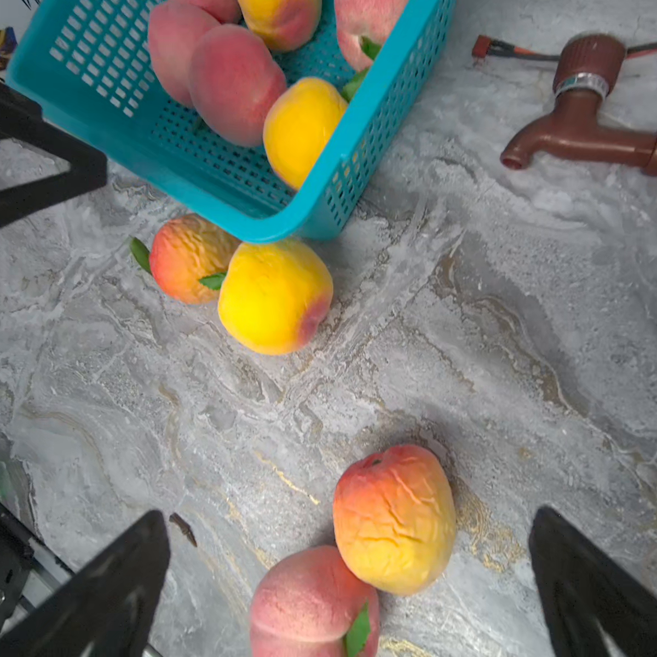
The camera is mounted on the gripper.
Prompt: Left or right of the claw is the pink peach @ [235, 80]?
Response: left

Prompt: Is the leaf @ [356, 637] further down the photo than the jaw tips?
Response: yes

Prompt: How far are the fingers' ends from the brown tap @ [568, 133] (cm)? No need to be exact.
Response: 26 centimeters

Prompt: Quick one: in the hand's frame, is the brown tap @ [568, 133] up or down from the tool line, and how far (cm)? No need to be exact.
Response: up by 8 centimeters

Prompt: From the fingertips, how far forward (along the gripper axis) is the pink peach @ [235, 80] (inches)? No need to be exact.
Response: 10 inches

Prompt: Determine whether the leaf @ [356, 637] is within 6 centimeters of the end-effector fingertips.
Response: no

